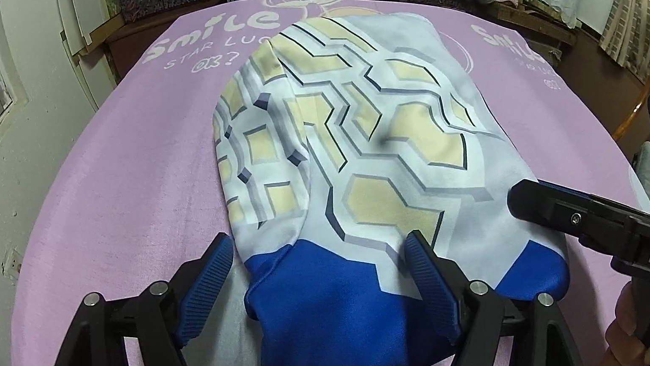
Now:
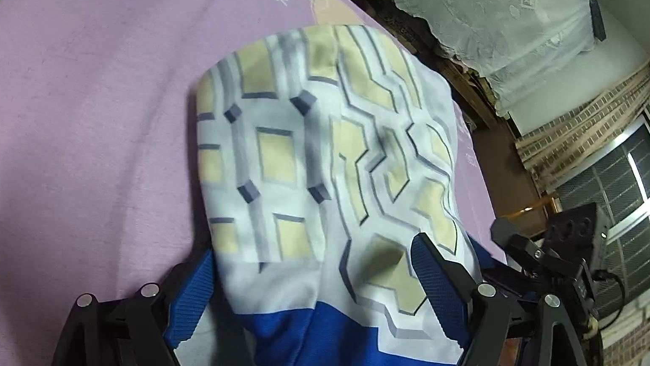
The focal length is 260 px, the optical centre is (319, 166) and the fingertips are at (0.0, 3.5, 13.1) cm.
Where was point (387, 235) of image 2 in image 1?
[366, 172]
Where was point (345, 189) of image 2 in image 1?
[320, 147]
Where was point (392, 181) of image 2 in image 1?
[363, 122]
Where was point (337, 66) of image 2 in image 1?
[282, 64]
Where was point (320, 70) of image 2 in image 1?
[271, 74]
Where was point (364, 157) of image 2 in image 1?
[332, 116]
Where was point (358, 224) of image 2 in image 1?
[337, 171]
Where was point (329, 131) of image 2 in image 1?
[287, 110]
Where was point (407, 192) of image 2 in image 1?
[381, 125]
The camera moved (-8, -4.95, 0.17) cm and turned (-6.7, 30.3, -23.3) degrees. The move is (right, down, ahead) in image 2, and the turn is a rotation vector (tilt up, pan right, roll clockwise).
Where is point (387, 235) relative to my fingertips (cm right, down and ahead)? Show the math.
Same point in image 1: (366, 172)
Lens distortion: small
With the camera's turn undone = (366, 172) rotated by (6.7, -30.3, 23.3) degrees = (228, 131)
Parallax in x = 228 - 387 = -159 px
Pixels from centre = 228 - 319 = -91 px
Depth = (focal length × move right - pixels from centre × move ahead) / parallax = (260 × (-8) - (-91) × 0.17) / (-159) = (-2080 - (-15.47)) / (-159) = -2064.53 / (-159) = 13.0 cm
Right of the camera ≈ 3.6 cm
Down from the camera ≈ 3.7 cm
Offset = (right, down, depth) - fingertips = (3.6, 3.7, 13.0) - (0.0, 3.5, 13.1) = (3.6, 0.2, -0.1) cm
Between the fingers? maybe
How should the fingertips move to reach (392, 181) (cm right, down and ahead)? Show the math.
Same point in image 1: (363, 122)
Lens distortion: small
With the camera's turn undone = (363, 122) rotated by (6.7, -30.3, 23.3) degrees = (246, 81)
Parallax in x = 246 - 392 = -146 px
Pixels from centre = 246 - 319 = -73 px
Depth = (focal length × move right - pixels from centre × move ahead) / parallax = (260 × (-8) - (-73) × 0.17) / (-146) = (-2080 - (-12.41)) / (-146) = -2067.59 / (-146) = 14.2 cm
Right of the camera = (x - centre x) × depth / focal length = (392 - 319) × 14.2 / 260 = 4.0 cm
Down from the camera = (y - centre y) × depth / focal length = (181 - 166) × 14.2 / 260 = 0.8 cm
Offset = (right, down, depth) - fingertips = (4.0, 0.8, 14.2) - (0.0, 3.5, 13.1) = (4.0, -2.7, 1.1) cm
Between the fingers? no
